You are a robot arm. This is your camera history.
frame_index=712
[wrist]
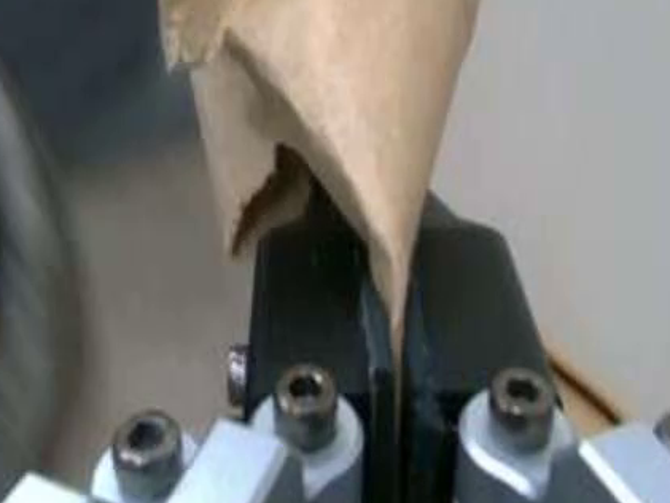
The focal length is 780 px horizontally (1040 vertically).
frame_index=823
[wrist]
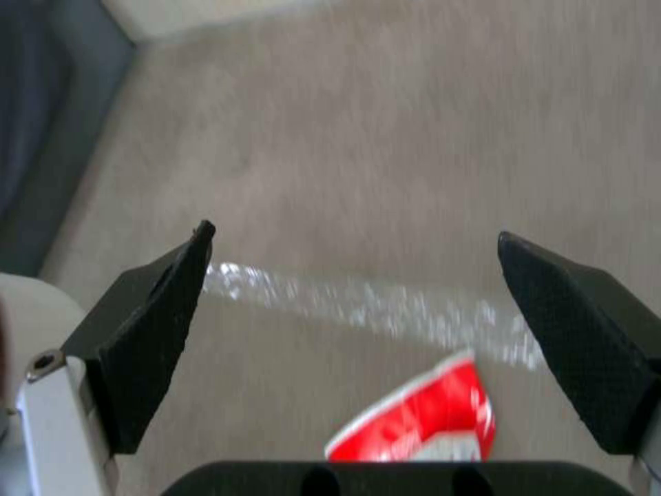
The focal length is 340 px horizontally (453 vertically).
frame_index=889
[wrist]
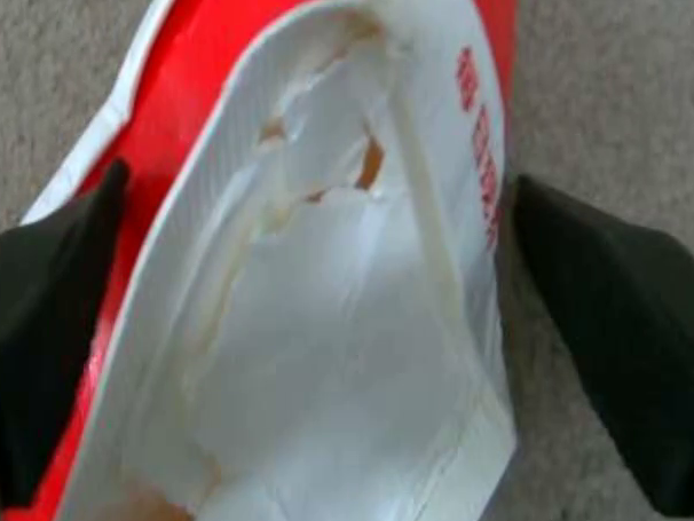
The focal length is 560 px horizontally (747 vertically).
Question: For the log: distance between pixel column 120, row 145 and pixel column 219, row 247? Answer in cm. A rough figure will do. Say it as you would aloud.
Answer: five centimetres

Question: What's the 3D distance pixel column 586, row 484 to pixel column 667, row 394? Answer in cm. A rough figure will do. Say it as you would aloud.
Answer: four centimetres

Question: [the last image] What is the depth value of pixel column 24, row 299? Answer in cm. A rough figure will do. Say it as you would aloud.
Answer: eight centimetres

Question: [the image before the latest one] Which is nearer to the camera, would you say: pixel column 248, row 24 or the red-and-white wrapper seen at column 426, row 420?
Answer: the red-and-white wrapper seen at column 426, row 420

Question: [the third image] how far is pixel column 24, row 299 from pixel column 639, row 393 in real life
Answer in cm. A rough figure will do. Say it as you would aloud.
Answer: ten centimetres

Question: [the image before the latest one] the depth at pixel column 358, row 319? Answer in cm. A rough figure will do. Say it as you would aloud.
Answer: thirty-eight centimetres

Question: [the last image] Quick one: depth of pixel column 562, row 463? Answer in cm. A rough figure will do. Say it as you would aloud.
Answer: thirteen centimetres

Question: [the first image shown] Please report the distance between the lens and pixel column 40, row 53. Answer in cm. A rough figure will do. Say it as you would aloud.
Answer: eighty-two centimetres

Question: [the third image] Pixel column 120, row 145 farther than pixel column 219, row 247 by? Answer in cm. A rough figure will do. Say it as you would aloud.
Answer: three centimetres

